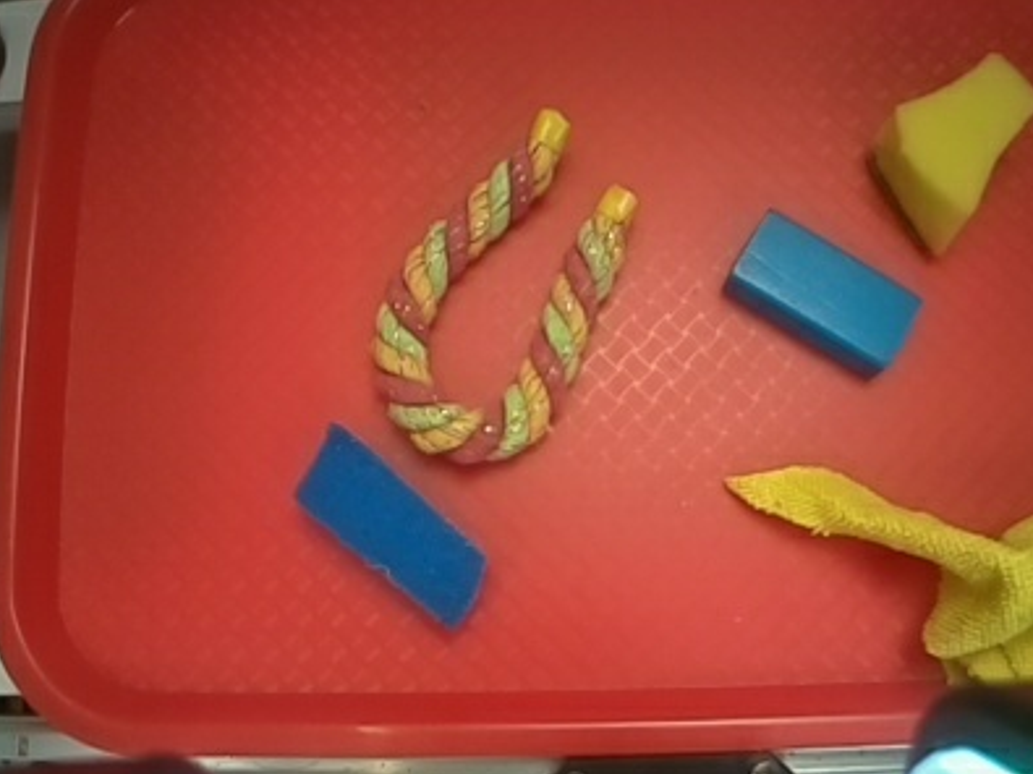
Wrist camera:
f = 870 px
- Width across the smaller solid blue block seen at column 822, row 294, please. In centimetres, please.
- 3.2 centimetres.
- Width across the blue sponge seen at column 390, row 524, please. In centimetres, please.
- 2.8 centimetres.
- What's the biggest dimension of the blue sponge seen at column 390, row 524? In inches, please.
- 2.6 inches.
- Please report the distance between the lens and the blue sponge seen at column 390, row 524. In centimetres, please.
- 26.4 centimetres.
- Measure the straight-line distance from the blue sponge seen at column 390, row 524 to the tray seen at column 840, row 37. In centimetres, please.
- 23.0 centimetres.
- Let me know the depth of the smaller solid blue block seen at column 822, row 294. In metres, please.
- 0.280 metres.
